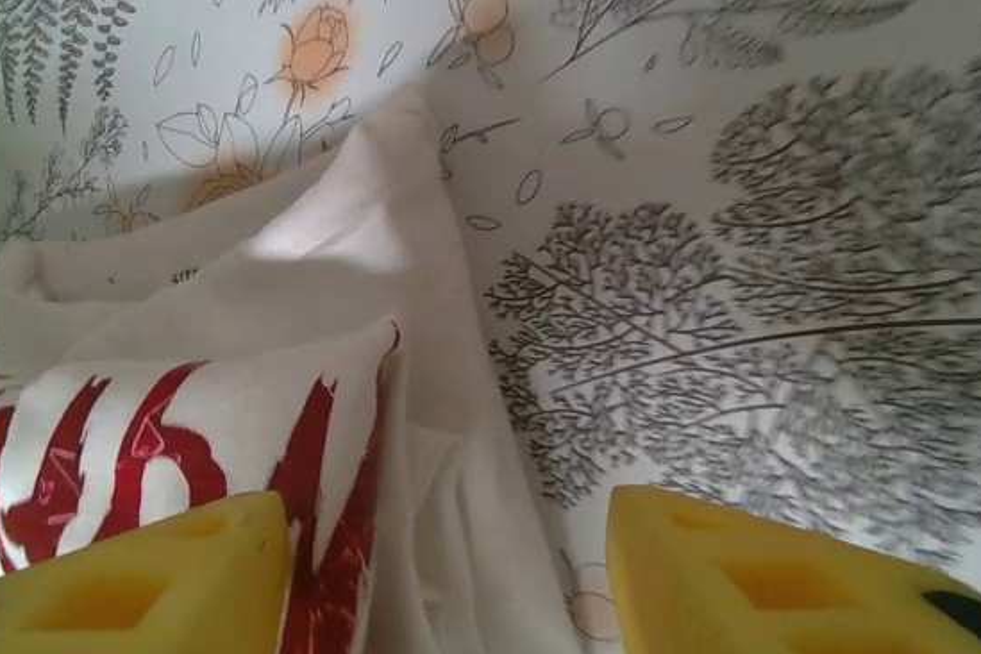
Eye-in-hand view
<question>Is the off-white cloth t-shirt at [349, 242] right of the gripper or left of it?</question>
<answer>Pretty sure it's left.</answer>
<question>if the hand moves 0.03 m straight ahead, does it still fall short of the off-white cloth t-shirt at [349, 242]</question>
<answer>yes</answer>
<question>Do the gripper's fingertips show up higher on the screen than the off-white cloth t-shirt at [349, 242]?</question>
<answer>No.</answer>
